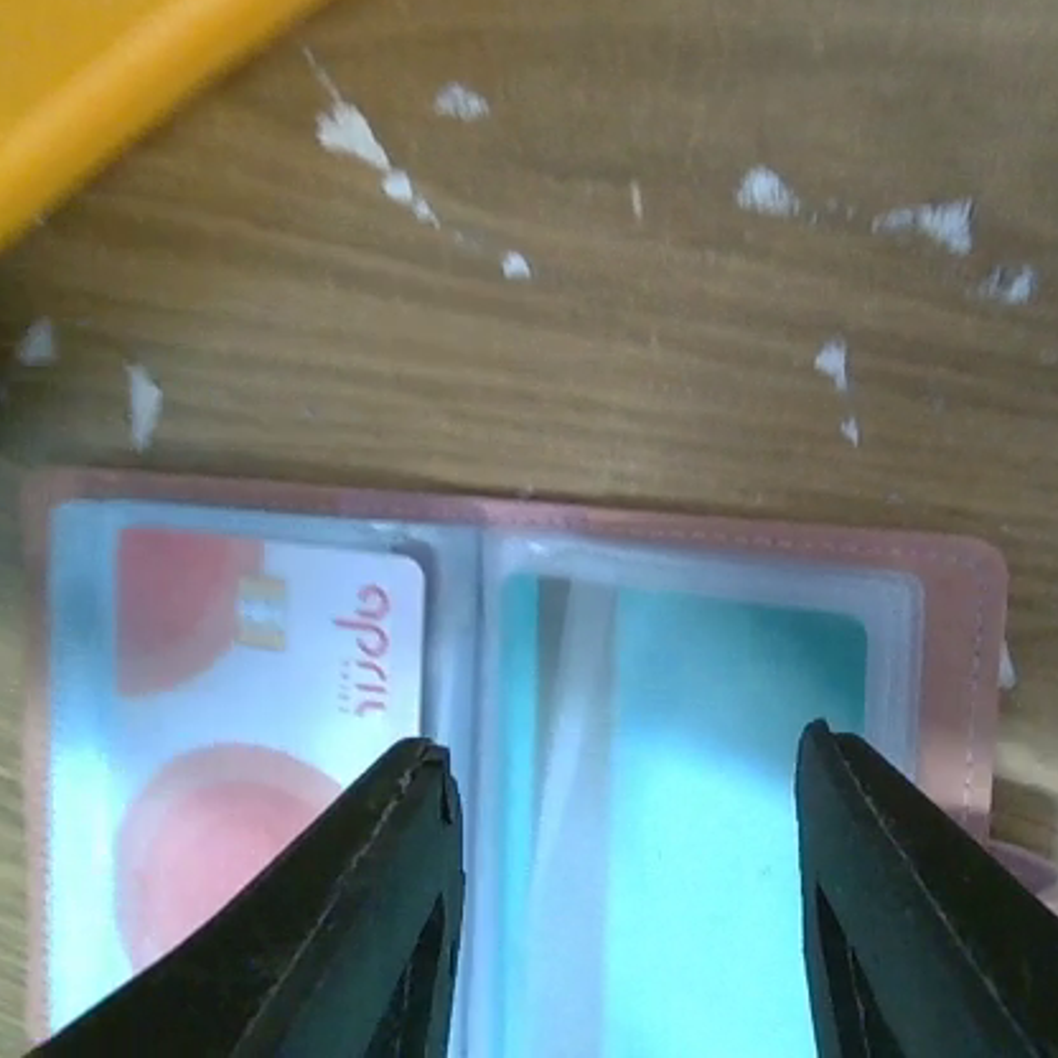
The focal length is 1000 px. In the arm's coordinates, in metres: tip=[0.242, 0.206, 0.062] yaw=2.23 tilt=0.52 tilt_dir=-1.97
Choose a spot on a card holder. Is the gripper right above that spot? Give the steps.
Card holder: at (616, 670)
Going straight down, the gripper lands at: (709, 692)
Error right in the image ≈ -0.013 m
Error up in the image ≈ 0.003 m
Image right, in the arm's axes = (cos(yaw), sin(yaw)) = (cos(2.23), sin(2.23)) = (-0.612, 0.790)
Image up, in the arm's axes = (-sin(yaw), cos(yaw)) = (-0.790, -0.612)
Move = error right * image right + error up * image up = -0.013 * (-0.612, 0.790) + 0.003 * (-0.790, -0.612) = (0.006, -0.012) m
New position = tip + move = (0.242, 0.206) + (0.006, -0.012) = (0.248, 0.194) m
Length of the move = sqrt(0.006^2 + (-0.012)^2) = 0.013 m
Lined up (within 0.02 m)? 0.013 < 0.02, so yes
